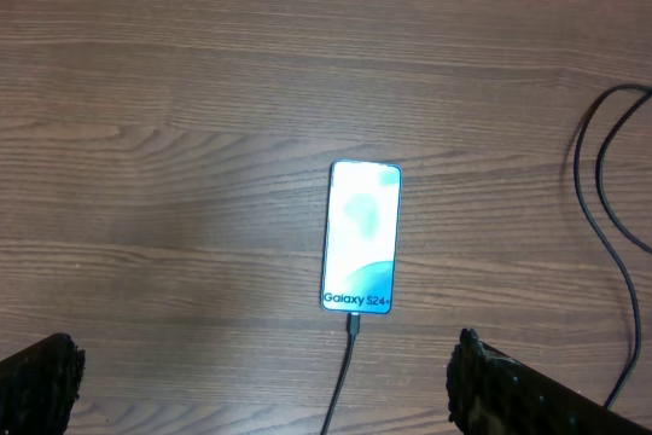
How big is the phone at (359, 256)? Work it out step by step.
Real size ≈ 15.8 cm
Opposite edges: (355, 312), (367, 162)
Size in the image = sqrt((367 - 355)^2 + (312 - 162)^2) = 150 px
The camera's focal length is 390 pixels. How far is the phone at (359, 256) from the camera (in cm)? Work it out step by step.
Depth = focal length * real size / size in the image = 390 * 15.8 / 150 = 41.1 cm
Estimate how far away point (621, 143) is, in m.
0.446
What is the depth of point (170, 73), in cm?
41.1
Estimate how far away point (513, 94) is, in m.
0.438
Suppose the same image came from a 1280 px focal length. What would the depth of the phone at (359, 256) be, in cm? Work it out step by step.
Depth = focal length * real size / size in the image = 1280 * 15.8 / 150 = 134.8 cm
